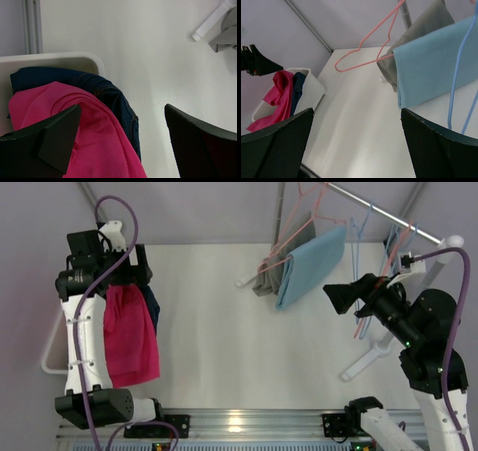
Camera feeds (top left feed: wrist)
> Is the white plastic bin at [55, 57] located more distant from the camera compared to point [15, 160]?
Yes
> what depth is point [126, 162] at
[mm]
242
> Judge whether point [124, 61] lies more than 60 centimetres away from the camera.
No
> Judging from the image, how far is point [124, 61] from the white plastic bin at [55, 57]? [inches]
8.9
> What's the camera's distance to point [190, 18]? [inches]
18.8
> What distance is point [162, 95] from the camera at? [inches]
18.2
